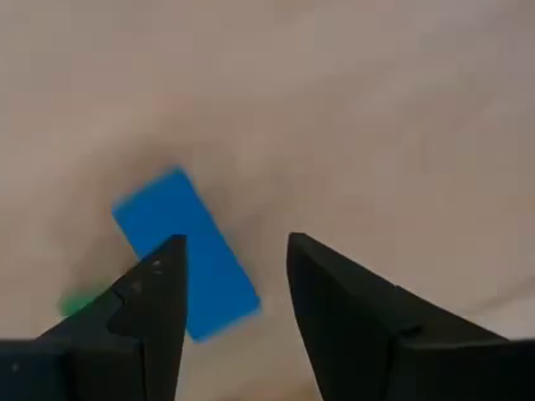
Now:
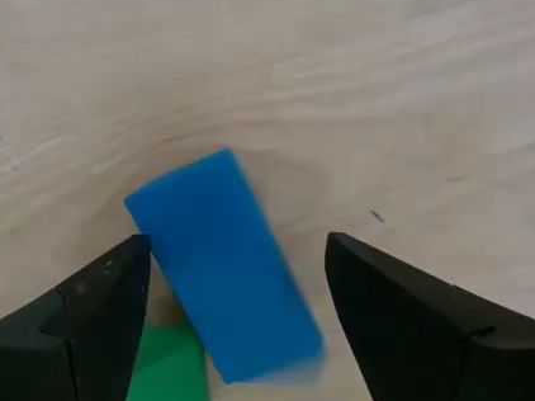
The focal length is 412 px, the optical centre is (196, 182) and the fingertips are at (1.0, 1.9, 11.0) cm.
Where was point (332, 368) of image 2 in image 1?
[267, 322]
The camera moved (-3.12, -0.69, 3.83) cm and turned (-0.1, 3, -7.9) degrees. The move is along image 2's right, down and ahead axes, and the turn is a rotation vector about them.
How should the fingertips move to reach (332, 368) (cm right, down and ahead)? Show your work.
Match in image 1: (267, 322)
Lens distortion: small
Corrected for the turn = (267, 322) rotated by (0.1, -3, 7.9) degrees = (225, 327)
Disparity in x = 225 - 332 = -107 px
Pixels from centre = 225 - 196 = 29 px
Depth = (focal length · move right - pixels from centre · move ahead) / disparity = (412 · (-3.12) - 29 · 3.83) / (-107) = (-1285.44 - 111.07) / (-107) = -1396.51 / (-107) = 13.1 cm
Right of the camera = (x - centre x) · depth / focal length = (332 - 196) · 13.1 / 412 = 4.3 cm
Down from the camera = (y - centre y) · depth / focal length = (368 - 182) · 13.1 / 412 = 5.9 cm
From the fingertips = (right, down, depth) - fingertips = (4.3, 5.9, 13.1) - (1.0, 1.9, 11.0) = (3.3, 4.0, 2.1) cm
Between the fingers? no
